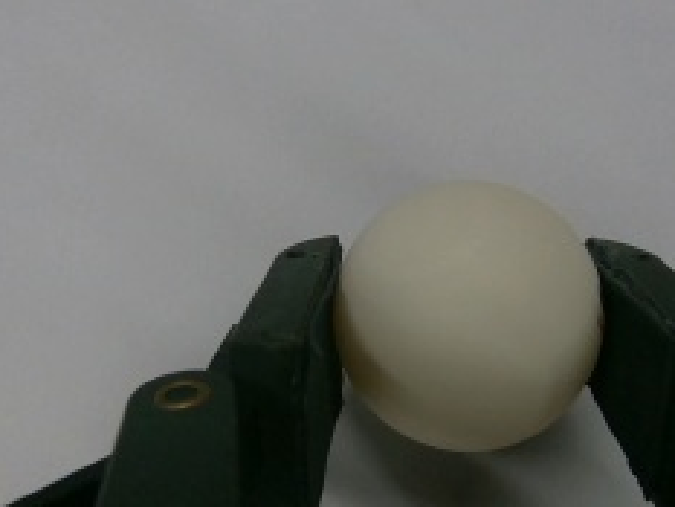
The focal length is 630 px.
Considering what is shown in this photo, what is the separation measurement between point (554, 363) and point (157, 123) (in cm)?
10.1

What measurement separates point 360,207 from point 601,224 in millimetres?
50

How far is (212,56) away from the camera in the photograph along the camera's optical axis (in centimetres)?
14.7

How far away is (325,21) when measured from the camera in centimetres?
15.1

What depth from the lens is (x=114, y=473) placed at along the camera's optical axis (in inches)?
2.34

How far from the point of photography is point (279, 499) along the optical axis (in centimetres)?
7.4

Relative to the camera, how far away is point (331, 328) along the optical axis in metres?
0.086

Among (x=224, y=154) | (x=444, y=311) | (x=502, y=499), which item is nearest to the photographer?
(x=444, y=311)

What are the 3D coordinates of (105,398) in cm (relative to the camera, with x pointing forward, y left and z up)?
(11.4, 3.9, -2.5)

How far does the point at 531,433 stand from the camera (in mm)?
77

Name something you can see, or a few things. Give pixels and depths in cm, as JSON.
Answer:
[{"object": "cream ball", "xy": [464, 311], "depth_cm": 7.0}]

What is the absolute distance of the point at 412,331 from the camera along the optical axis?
73 mm

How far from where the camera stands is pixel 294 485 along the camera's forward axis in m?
0.073

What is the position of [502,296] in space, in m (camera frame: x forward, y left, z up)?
(0.070, -0.019, -0.005)

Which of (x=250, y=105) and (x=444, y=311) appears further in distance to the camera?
(x=250, y=105)

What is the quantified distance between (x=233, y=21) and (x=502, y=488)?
0.118 meters

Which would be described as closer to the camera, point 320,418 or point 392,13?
point 320,418

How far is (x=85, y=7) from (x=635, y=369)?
0.143 m
